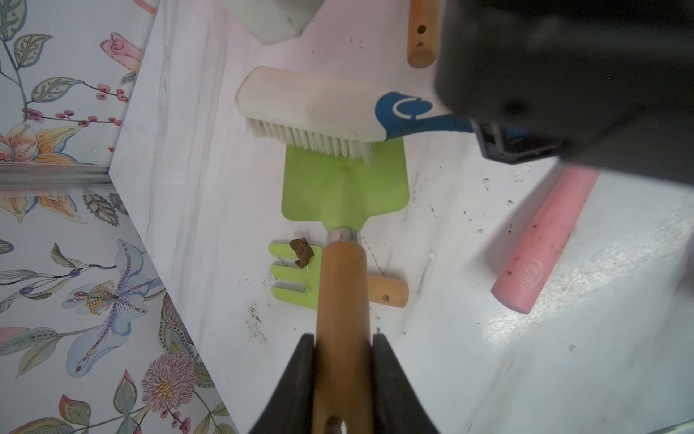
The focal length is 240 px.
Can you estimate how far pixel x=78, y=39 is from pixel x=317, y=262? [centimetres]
I get 52.0 centimetres.
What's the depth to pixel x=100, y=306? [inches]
I'd say 17.1 inches.
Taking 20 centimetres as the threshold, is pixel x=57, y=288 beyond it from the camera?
Yes.
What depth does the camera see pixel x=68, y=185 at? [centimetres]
Pixel x=68, y=185 sits about 50.6 centimetres away.
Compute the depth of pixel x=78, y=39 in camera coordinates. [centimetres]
39.2 centimetres from the camera.
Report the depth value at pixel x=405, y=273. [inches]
I'd say 9.4 inches.
